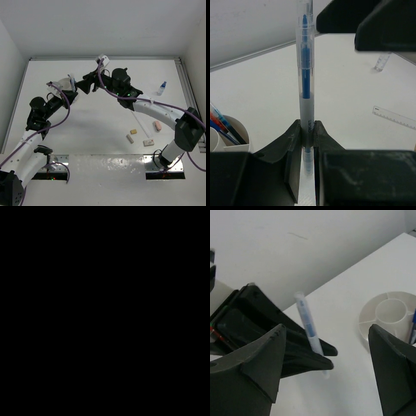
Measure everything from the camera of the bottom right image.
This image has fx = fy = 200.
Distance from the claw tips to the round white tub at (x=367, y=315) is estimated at 300 millimeters.
